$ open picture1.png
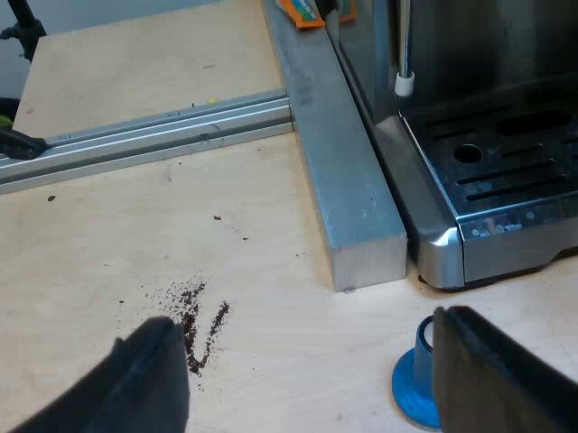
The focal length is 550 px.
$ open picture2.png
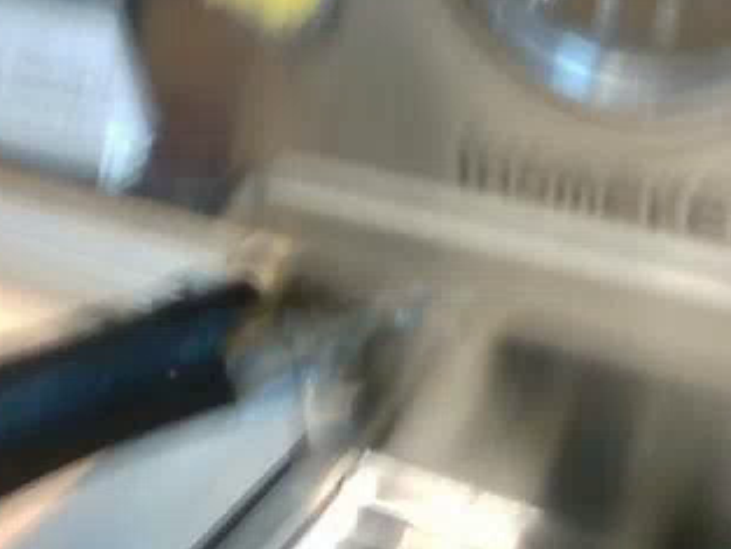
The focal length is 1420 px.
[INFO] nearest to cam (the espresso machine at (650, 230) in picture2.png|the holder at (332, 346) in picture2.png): espresso machine
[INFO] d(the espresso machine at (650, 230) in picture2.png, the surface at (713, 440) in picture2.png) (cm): 18.3
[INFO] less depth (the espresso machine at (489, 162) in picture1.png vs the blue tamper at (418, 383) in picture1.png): blue tamper
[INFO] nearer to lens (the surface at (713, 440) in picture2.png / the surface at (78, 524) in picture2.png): surface at (713, 440) in picture2.png
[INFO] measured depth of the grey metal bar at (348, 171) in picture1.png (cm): 39.6
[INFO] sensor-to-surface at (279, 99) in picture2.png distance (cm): 18.3
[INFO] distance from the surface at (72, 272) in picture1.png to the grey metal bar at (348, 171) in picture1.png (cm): 23.0
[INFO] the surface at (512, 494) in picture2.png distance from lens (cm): 38.2
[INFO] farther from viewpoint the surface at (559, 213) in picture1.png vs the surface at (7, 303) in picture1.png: surface at (7, 303) in picture1.png
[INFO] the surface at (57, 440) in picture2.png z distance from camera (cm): 30.0
